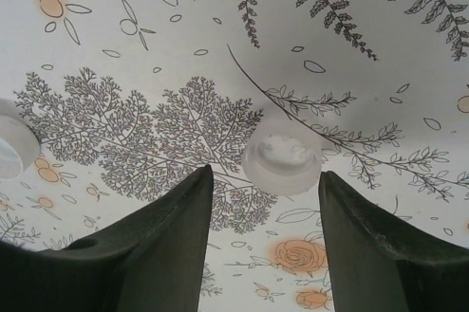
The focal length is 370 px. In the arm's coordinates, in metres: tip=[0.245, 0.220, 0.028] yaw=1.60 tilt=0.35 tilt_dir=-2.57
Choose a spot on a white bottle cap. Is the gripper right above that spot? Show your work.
White bottle cap: at (0, 146)
Going straight down, the gripper lands at: (272, 153)
Gap right in the picture ≈ -0.136 m
Gap up in the picture ≈ -0.010 m
Picture right, in the arm's axes = (cos(yaw), sin(yaw)) = (cos(1.60), sin(1.60)) = (-0.029, 1.000)
Picture up, in the arm's axes = (-sin(yaw), cos(yaw)) = (-1.000, -0.029)
Move = gap right × picture right + gap up × picture up = -0.136 × (-0.029, 1.000) + (-0.010) × (-1.000, -0.029) = (0.014, -0.136) m
Target = tip + move = (0.245, 0.220) + (0.014, -0.136) = (0.259, 0.084) m
Distance to move = √(0.014² + (-0.136)²) = 0.137 m
Lined up (within 0.02 m)? 0.137 ≥ 0.02, so no
